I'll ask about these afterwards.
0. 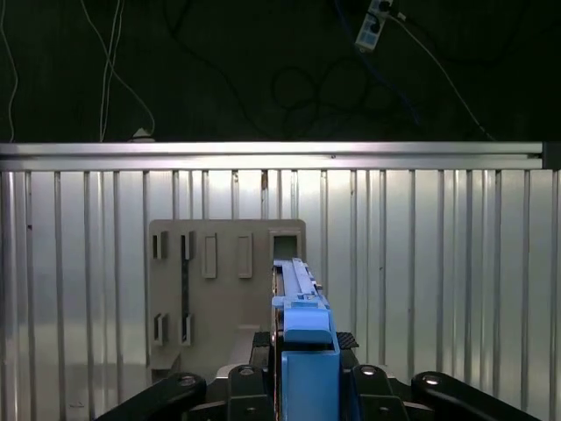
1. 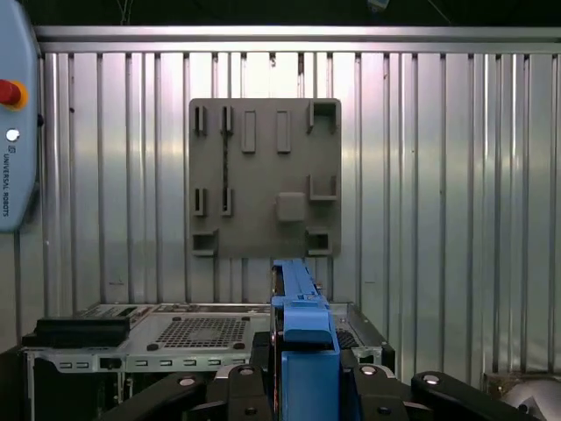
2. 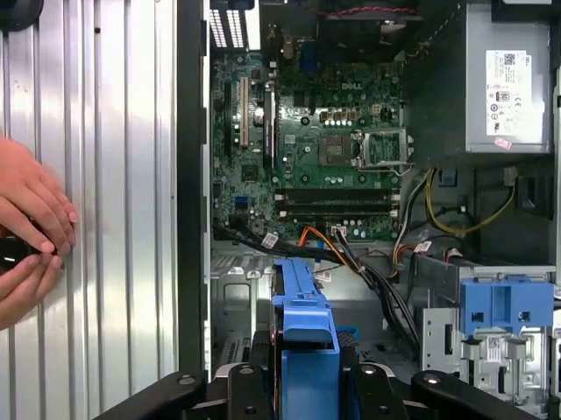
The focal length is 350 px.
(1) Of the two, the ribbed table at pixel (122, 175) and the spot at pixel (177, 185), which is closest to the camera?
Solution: the spot at pixel (177, 185)
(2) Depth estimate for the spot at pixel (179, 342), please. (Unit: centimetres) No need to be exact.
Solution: 29cm
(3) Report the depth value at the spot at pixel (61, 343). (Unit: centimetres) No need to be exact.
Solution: 46cm
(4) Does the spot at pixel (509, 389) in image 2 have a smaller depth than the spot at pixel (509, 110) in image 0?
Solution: yes
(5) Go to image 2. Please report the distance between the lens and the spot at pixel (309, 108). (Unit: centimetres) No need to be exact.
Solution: 45cm
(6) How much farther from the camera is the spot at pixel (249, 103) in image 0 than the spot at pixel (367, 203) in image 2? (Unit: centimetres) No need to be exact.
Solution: 81cm
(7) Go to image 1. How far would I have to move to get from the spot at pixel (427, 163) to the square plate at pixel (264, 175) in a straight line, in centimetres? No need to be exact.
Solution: 23cm
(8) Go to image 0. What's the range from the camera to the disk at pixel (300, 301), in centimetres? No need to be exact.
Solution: 15cm
